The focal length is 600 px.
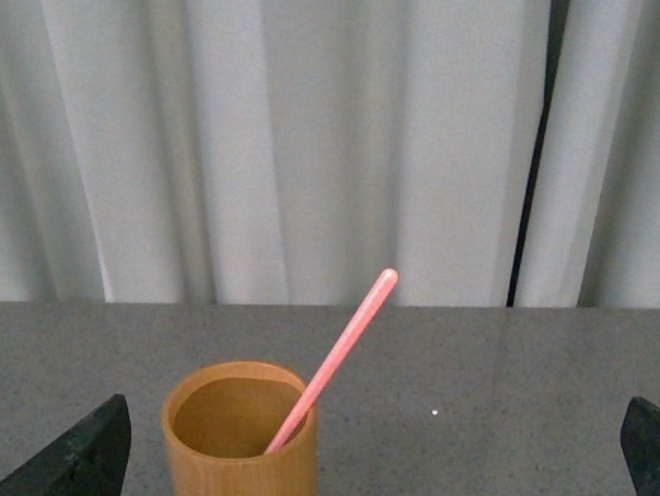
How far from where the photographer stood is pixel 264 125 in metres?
0.54

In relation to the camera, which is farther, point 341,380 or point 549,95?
point 549,95

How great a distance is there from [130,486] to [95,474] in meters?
0.38

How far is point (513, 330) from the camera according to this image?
0.60m

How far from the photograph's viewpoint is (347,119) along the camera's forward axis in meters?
0.57

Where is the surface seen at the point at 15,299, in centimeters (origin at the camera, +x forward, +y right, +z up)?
(66.0, -35.3, -5.8)

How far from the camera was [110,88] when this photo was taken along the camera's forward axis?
0.53m

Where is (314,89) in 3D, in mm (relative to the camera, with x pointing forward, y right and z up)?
(534, -14, 138)

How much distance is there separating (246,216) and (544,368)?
317 millimetres

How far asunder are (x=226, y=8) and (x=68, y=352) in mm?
348

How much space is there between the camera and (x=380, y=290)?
0.28 metres

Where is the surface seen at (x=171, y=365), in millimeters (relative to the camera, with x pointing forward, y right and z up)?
(549, -148, -110)

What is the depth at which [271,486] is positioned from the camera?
0.950 ft

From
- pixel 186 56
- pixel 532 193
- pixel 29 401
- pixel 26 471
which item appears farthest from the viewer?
pixel 532 193

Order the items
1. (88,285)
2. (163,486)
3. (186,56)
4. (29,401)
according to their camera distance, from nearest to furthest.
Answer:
(163,486)
(29,401)
(186,56)
(88,285)

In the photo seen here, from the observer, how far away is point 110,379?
0.53 m

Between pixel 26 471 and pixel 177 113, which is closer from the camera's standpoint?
pixel 26 471

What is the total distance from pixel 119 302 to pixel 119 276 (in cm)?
3.3

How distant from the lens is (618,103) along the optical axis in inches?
21.44

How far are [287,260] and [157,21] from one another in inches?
9.94

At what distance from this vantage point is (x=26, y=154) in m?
0.62

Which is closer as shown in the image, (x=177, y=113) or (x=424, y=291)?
(x=177, y=113)

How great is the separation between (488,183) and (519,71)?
10.4 cm
